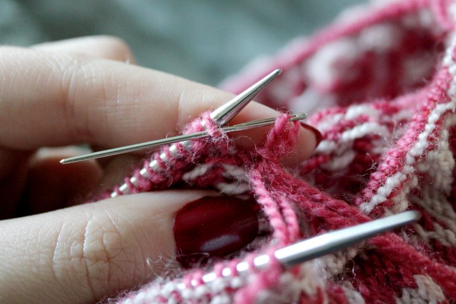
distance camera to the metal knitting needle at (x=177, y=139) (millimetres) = 133
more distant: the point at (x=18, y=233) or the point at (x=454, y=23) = point at (x=454, y=23)
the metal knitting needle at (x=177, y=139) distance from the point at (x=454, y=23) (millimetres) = 83
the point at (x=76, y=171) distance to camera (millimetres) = 176
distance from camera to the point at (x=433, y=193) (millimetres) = 146
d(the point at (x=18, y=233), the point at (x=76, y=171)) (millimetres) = 42
